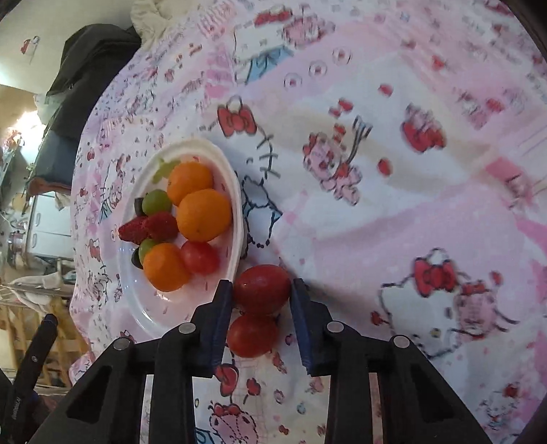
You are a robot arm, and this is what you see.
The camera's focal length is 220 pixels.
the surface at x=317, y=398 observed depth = 0.10 meters.
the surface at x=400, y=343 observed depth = 0.06 meters.
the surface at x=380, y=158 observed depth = 0.11 meters.
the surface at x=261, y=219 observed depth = 0.15 meters.
